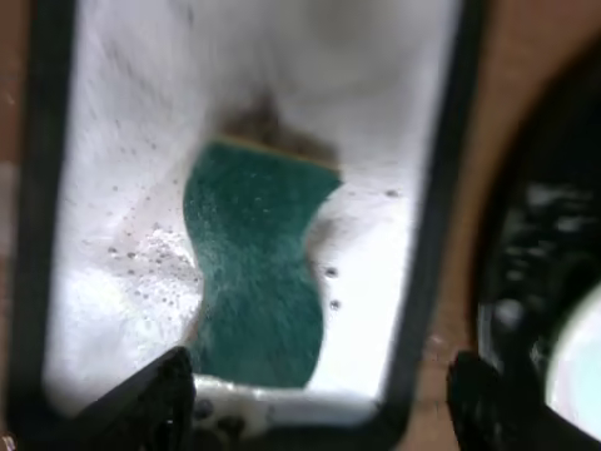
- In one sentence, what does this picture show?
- A robot's or hand-held gripper's view looking down at a green scouring pad with curved sides in a wet, dark-rimmed tray on a brown surface.
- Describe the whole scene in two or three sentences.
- A dark green, wavy-sided sponge or scouring pad lies in a shiny, pale tray with a dark rim, with droplets and dark smudges around it. The tray rests on a brown surface, and part of a dark round object with a white item is visible at the right. Dark gripper fingers show at the bottom edge.
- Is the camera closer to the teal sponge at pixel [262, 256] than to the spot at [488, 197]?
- Yes
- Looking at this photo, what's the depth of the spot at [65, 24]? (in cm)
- ~18.0 centimetres
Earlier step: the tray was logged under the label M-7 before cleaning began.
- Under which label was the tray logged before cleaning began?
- M-7
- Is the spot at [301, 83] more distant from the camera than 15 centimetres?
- Yes
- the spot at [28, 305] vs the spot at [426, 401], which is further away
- The spot at [426, 401]
